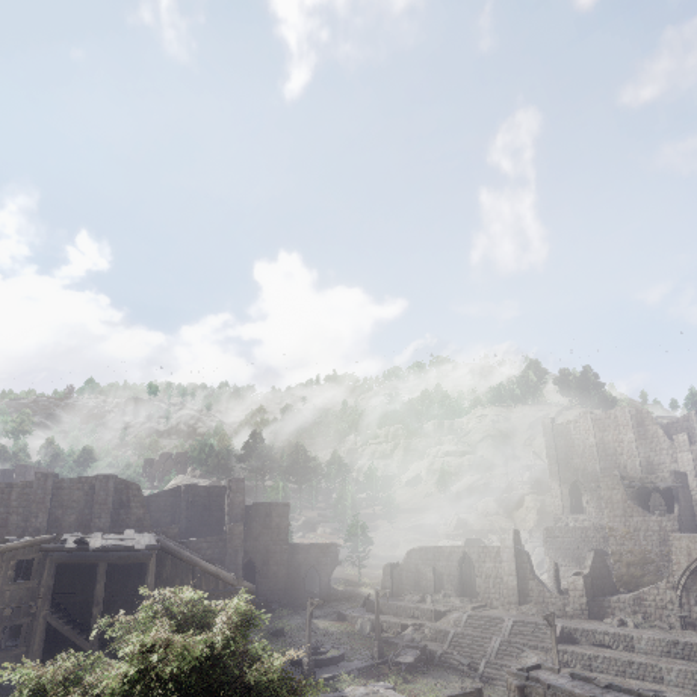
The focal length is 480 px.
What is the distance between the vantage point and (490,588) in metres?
39.7

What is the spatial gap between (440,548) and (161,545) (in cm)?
2709

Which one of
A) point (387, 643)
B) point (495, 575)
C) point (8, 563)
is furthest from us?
point (495, 575)

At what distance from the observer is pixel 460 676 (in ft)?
100

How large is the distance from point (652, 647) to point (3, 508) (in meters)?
45.5

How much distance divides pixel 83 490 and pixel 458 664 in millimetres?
30906

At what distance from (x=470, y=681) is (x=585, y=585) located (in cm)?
1146

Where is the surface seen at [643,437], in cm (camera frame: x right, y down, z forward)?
(3270, 1024, 5138)

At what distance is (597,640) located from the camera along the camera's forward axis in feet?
97.3

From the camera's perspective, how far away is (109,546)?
24.1 meters

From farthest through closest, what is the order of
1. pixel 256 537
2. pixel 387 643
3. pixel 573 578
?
pixel 256 537 > pixel 387 643 > pixel 573 578

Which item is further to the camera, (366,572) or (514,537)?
(366,572)

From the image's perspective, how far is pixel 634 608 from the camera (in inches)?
1245

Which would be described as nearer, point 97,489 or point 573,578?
point 573,578

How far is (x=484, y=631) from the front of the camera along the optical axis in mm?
34515

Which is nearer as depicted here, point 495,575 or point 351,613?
point 495,575

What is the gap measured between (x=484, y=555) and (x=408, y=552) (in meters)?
8.82

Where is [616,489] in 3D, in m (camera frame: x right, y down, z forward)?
(25.28, 13.55, 43.53)

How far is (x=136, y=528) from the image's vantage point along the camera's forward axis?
37828mm

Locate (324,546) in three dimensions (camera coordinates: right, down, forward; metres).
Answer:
(-2.63, 22.93, 53.67)

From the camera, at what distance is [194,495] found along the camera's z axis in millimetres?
48169

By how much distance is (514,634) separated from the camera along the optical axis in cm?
3297

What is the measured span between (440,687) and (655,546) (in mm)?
24181
